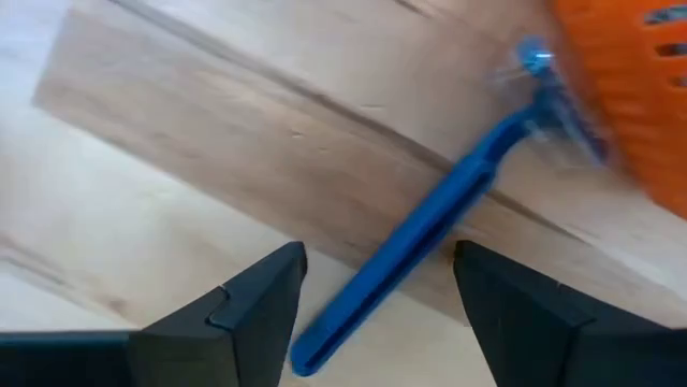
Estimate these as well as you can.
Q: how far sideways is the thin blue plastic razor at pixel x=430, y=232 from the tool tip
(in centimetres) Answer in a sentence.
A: Laterally, the thin blue plastic razor at pixel x=430, y=232 lies away from the gripper tips by 1.2cm right.
